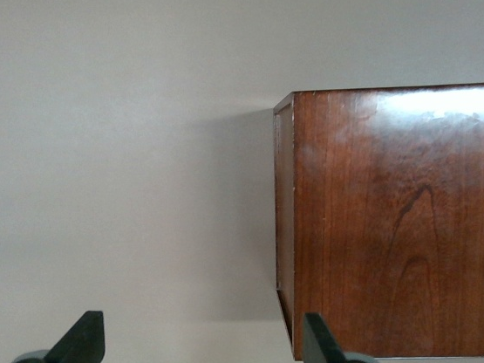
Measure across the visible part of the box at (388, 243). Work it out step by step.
Physical size ≈ 33.7 cm
Opposite edges: (386, 89), (391, 356)
Size in pixels = √((391 - 386)² + (356 - 89)²) = 267 px
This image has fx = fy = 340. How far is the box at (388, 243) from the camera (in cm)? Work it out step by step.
Depth = focal length × physical size / size in pixels = 340 × 33.7 / 267 = 42.9 cm
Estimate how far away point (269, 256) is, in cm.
64.3
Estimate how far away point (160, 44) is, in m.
0.580
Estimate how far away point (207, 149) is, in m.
0.611
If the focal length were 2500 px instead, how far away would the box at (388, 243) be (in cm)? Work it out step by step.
Depth = focal length × physical size / size in pixels = 2500 × 33.7 / 267 = 315.5 cm
